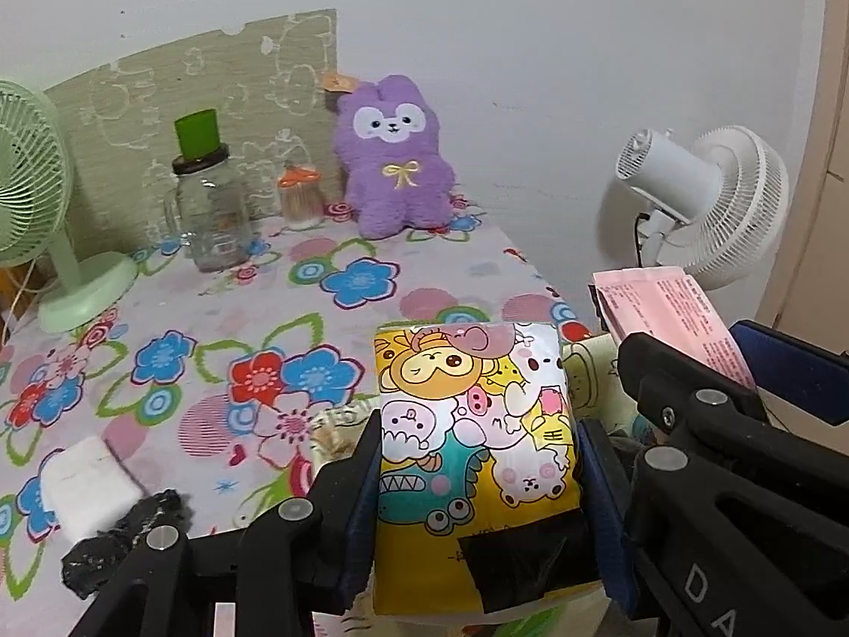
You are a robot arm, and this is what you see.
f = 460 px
1. right or left: where does the purple plush have to go to get to the white fan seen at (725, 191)?
Right.
2. Hey, quick question: would the purple plush be too wide for the gripper if the fingers open to 23 cm? True or false?
False.
